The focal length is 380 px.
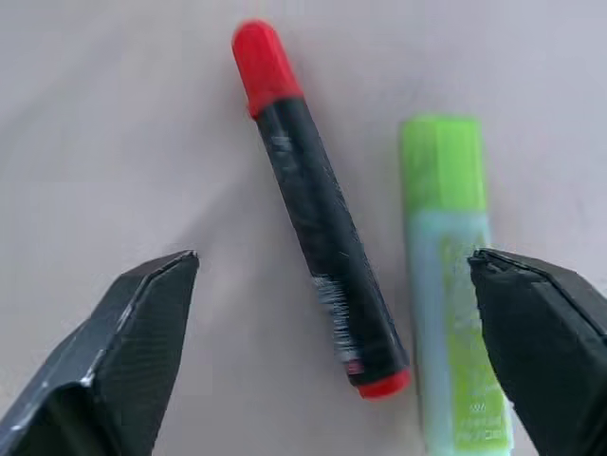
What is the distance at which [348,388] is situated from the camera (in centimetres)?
11.4

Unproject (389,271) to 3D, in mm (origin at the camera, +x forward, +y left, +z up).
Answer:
(122, -29, -14)

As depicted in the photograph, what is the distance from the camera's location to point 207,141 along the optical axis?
0.13 metres

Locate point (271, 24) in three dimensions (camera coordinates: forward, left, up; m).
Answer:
(0.136, 0.010, 0.074)

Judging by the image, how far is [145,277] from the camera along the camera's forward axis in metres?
0.07

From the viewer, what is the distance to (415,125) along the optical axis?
0.12m

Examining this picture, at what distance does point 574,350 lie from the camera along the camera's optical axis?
60 millimetres

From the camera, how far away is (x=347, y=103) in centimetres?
13.3

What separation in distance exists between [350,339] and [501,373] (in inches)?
1.54

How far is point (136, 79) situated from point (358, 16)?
85mm

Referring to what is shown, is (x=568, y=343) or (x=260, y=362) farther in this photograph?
(x=260, y=362)

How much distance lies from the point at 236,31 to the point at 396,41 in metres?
0.06

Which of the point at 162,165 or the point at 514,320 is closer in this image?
the point at 514,320

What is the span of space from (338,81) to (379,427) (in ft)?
0.38

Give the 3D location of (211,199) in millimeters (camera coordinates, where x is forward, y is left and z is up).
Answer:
(124, 29, 9)

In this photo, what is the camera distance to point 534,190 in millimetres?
131

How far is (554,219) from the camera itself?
0.13 meters

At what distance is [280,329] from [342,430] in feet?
0.12

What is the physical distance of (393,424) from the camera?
113mm

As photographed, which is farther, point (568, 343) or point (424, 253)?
point (424, 253)

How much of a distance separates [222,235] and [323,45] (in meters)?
0.08
